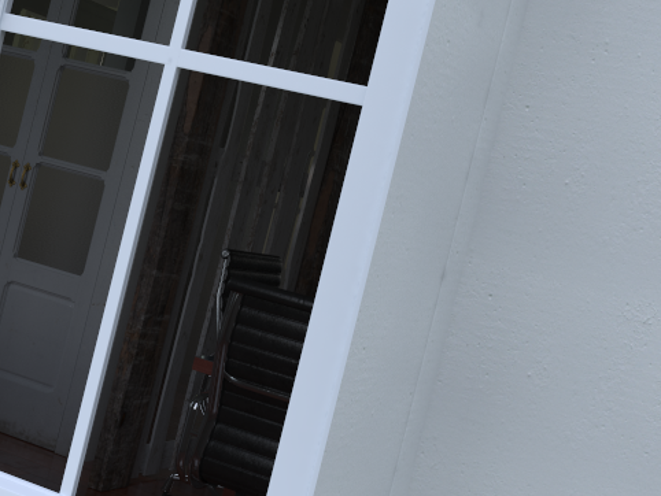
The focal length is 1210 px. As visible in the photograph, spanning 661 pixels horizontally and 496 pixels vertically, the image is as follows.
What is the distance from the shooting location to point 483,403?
4.59 feet

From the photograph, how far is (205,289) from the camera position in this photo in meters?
7.87

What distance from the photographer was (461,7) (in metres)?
1.24

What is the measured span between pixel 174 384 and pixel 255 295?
1.90 metres

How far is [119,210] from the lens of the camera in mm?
5116

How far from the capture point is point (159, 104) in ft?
4.93

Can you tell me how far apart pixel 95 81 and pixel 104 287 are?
2.89 ft

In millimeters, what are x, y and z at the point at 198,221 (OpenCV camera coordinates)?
(-530, -108, 4959)

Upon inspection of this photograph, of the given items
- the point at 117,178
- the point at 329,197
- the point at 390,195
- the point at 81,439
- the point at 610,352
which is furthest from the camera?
the point at 329,197

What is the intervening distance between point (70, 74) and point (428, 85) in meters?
4.32

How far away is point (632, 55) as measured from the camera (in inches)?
53.2

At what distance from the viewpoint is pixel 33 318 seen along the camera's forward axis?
529 centimetres

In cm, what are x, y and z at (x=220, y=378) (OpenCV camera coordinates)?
(-30, 36, 342)

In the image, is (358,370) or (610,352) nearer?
(358,370)

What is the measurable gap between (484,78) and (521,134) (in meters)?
0.10

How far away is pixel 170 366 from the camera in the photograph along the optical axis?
5.04m

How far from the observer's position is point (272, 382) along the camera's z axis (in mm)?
3353

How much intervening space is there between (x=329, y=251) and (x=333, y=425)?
0.24m

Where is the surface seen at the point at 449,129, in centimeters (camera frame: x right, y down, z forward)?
(13, -13, 128)

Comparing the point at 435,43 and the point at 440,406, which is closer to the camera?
the point at 435,43

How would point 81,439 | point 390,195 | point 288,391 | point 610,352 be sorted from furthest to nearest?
point 288,391 → point 81,439 → point 610,352 → point 390,195

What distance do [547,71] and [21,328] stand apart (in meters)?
4.26
